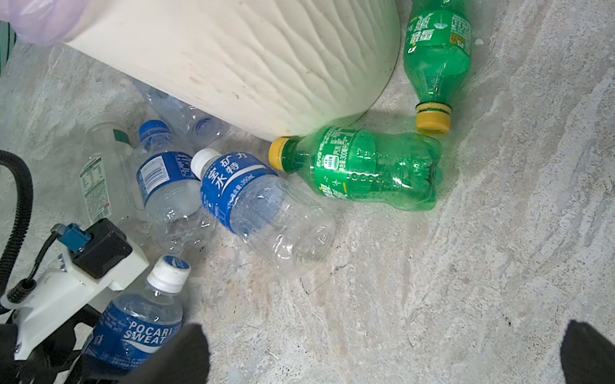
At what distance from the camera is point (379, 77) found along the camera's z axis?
0.335m

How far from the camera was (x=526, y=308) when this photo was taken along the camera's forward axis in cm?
25.8

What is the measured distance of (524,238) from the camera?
0.266 metres

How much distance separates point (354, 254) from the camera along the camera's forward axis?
1.105ft

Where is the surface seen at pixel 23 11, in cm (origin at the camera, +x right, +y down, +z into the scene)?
(-11.8, -7.4, 17.4)

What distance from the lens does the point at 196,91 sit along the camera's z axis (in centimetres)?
27.1

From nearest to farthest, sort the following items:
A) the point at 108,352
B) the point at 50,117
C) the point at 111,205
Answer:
the point at 108,352, the point at 111,205, the point at 50,117

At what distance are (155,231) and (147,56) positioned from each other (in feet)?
0.679

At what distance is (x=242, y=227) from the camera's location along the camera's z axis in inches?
12.95

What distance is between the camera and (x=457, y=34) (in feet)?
0.899

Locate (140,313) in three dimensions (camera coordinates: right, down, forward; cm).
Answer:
(-14.5, 9.9, 38.4)

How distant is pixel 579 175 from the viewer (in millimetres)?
253

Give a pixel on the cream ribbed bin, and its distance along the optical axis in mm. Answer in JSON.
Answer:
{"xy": [245, 7], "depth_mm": 206}

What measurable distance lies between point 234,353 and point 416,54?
30.5 centimetres

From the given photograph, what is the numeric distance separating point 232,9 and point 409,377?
0.277m

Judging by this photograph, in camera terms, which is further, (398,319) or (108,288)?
(108,288)

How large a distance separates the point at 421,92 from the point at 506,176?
0.328 feet

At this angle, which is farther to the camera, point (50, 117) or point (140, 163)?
point (50, 117)

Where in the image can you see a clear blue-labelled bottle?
[135,322]
